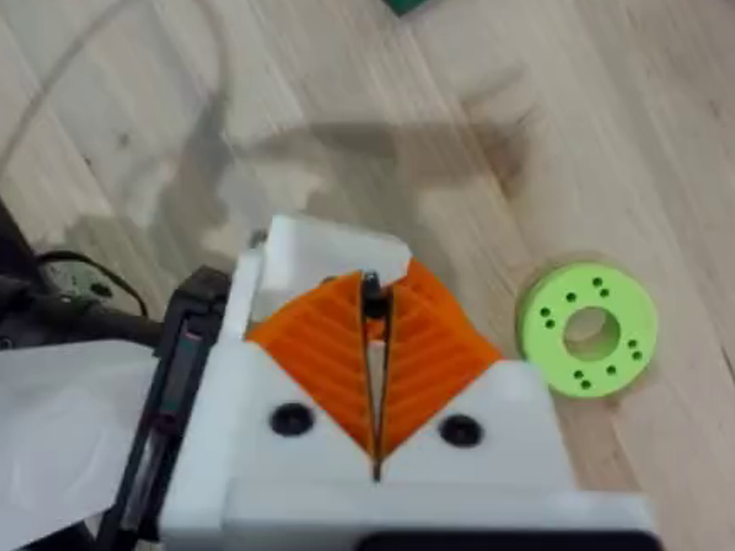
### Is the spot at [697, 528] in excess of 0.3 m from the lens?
Yes.

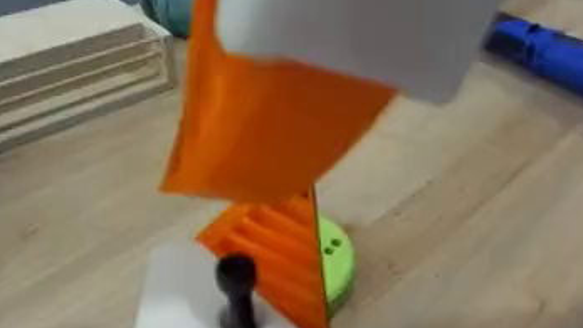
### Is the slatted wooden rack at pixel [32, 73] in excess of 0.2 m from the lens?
Yes.

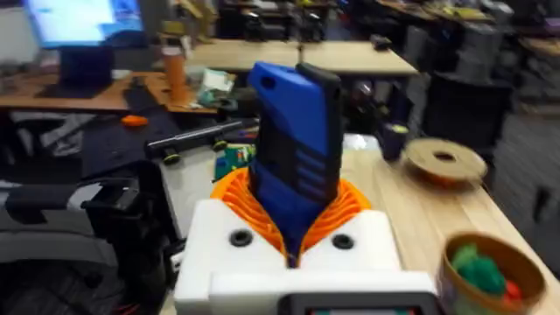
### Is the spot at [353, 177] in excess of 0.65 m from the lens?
Yes.

